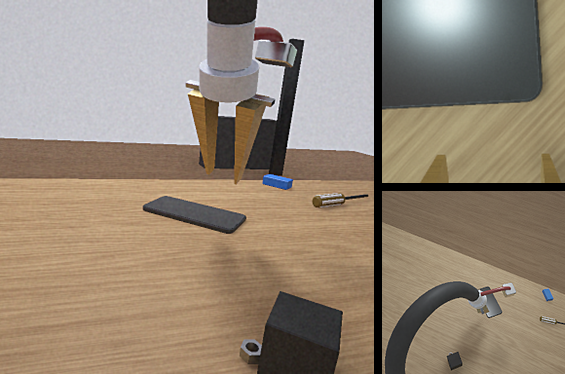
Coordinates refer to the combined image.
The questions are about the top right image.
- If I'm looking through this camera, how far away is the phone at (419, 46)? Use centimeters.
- I'd say 24.0 centimeters.
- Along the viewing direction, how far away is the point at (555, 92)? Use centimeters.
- That's 23.1 centimeters.
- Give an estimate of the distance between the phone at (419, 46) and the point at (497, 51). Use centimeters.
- ~5.0 centimeters
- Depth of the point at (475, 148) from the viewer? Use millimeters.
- The point at (475, 148) sits about 249 millimeters away.
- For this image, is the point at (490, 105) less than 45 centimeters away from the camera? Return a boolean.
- True
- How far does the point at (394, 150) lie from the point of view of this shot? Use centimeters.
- It's roughly 26.3 centimeters from the lens.
